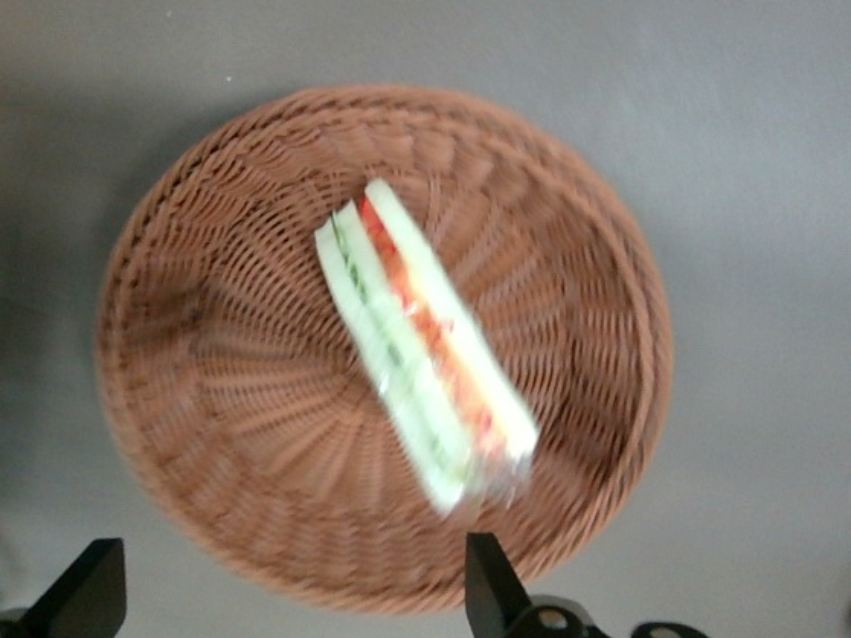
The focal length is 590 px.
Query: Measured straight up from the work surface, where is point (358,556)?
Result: 33 mm
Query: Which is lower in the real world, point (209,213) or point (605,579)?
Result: Point (605,579)
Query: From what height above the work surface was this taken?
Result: 329 mm
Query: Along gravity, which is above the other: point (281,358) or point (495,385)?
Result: Point (495,385)
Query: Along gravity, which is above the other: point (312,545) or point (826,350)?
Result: Point (312,545)
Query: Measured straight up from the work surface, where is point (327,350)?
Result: 17 mm
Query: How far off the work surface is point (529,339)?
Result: 16 mm
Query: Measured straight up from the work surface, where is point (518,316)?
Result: 16 mm
